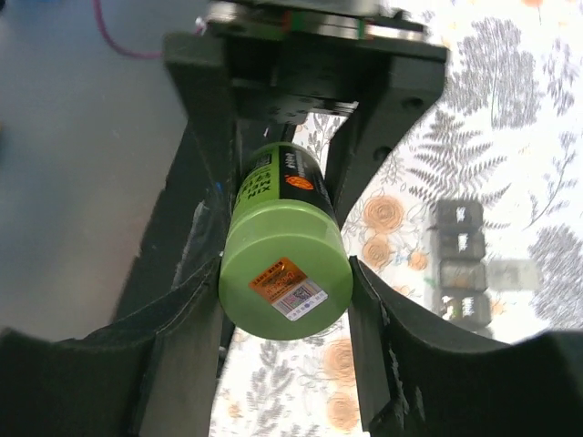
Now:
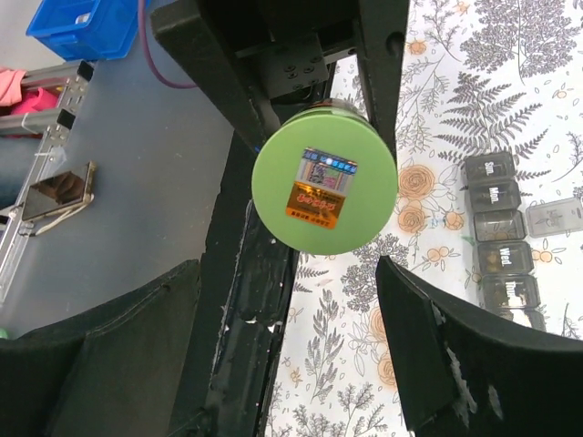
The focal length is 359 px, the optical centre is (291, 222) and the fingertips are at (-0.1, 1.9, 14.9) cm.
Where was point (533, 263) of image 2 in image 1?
[490, 316]
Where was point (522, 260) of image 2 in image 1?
[479, 311]
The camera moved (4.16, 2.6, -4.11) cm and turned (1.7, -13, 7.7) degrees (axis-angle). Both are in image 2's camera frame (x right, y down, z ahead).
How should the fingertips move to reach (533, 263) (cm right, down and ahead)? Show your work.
In image 1: (490, 316)
Lens distortion: small
Corrected for the turn = (490, 316) rotated by (-1.7, 13, -7.7) degrees = (631, 307)
Shift in x = 631 - 533 = 98 px
Pixels from centre = 631 - 291 = 340 px
Depth = (focal length * move right - pixels from centre * move ahead) / shift = (359 * 4.16 - 340 * (-4.11)) / 98 = (1493.44 - (-1397.4)) / 98 = 2890.84 / 98 = 29.5 cm
Right of the camera ~ 20.1 cm
Down from the camera ~ 3.4 cm
From the fingertips = (right, down, depth) - fingertips = (20.1, 3.4, 29.5) - (-0.1, 1.9, 14.9) = (20.2, 1.5, 14.6) cm
Would closing now pinch that exact spot? no
